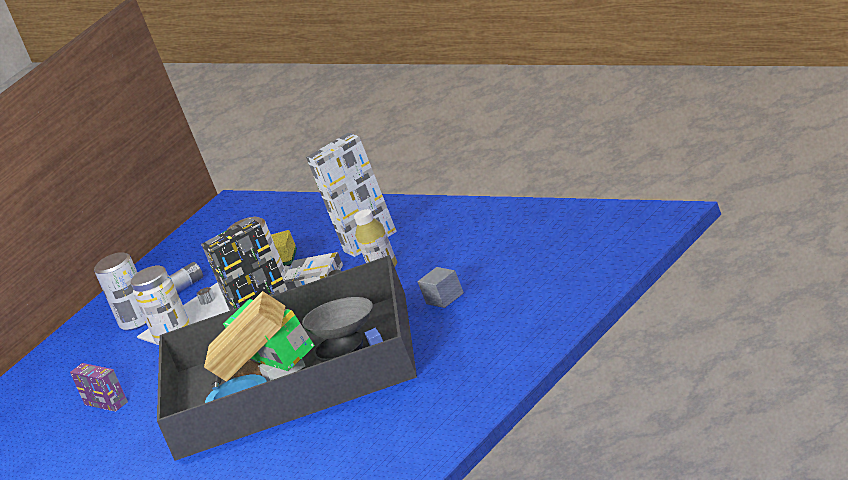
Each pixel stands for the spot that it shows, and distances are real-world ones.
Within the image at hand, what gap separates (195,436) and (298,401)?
17.0cm

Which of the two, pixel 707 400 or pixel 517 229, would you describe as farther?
pixel 707 400

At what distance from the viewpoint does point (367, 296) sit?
483.7 cm

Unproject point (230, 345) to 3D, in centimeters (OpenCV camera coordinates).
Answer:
(-30.3, 16.5, 464.7)

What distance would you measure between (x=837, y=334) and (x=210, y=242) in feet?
5.11

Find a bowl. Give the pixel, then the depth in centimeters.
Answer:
[338,347], 472.7 centimeters

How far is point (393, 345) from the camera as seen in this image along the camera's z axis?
4.55 metres

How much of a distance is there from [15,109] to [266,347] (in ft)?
2.57

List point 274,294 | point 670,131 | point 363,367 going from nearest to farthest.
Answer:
1. point 363,367
2. point 274,294
3. point 670,131

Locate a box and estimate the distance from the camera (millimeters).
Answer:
[311,269], 4979 millimeters

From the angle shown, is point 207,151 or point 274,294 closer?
point 274,294

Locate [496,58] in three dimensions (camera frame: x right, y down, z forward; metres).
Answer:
(0.187, -0.469, 7.674)

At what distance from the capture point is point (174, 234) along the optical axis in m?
5.39

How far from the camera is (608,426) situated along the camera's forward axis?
19.184 feet

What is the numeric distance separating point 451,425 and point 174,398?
56.8 centimetres

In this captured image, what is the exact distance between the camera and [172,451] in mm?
4597

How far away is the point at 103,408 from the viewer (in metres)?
4.85

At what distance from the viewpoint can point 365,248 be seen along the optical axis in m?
4.93

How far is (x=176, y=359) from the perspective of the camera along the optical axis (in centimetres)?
486.1
